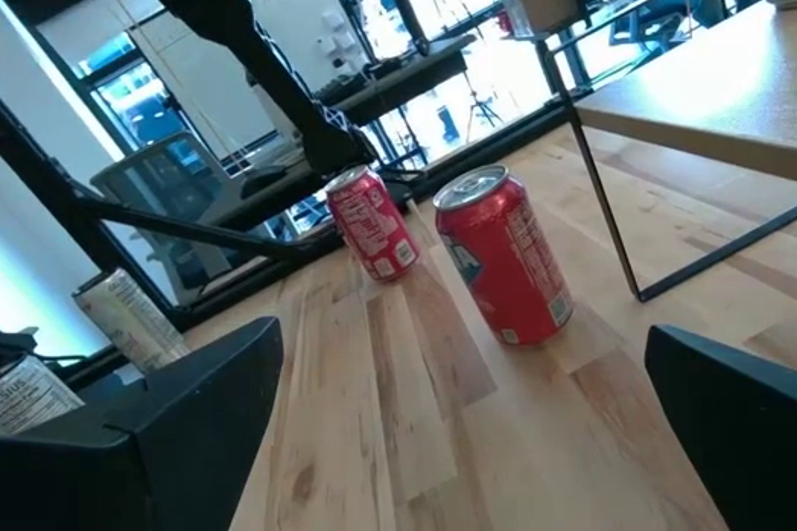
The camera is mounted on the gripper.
Name the side of the red Coca-Cola can near (367, 216) where the silver can near (19, 396) isn't, right or left. -> right
Should a person facing the camera turn left to look at the silver can near (19, 396)? -> no
